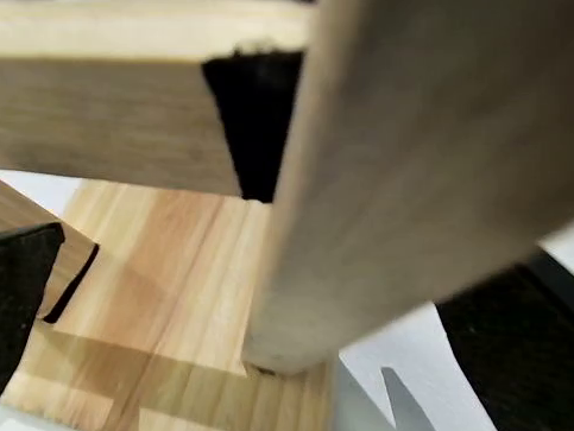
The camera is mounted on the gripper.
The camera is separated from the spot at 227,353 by 15.9 centimetres.
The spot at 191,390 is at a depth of 15.1 centimetres.
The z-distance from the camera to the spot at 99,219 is 21.4 centimetres.
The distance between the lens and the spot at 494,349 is 7.7 centimetres.
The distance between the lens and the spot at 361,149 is 3.6 centimetres.
